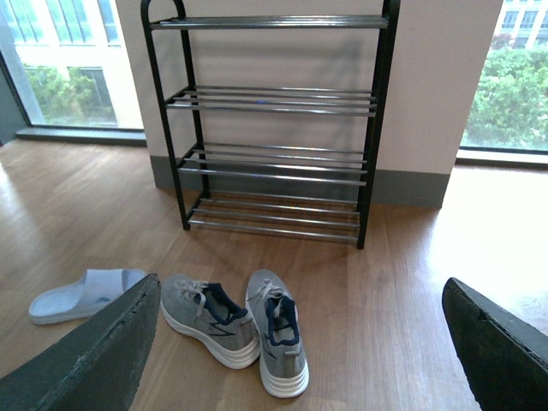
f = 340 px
From where the camera stands, is point x=91, y=178 or point x=19, y=16 closer?
[1] point x=91, y=178 [2] point x=19, y=16
1

What's the distance from my viewpoint to point x=47, y=155?
[1] 1.4 m [2] 3.0 m [3] 0.7 m [4] 6.0 m
1

Estimate depth: point x=404, y=217.
[1] 0.7 m [2] 1.1 m
2

Give me the depth of point x=19, y=176.
[1] 1.3 m [2] 0.7 m [3] 2.4 m [4] 4.6 m
1

What's the distance to point x=405, y=241 from the camera position?
[1] 0.5 m [2] 0.9 m [3] 0.3 m
2

Along the viewing direction, how far away is point x=154, y=213?
[1] 5.1 m [2] 2.3 m [3] 1.1 m [4] 0.5 m
3

Compute the norm of the vector from point x=91, y=178 to point x=405, y=241.
[1] 1.1 m [2] 2.1 m
1

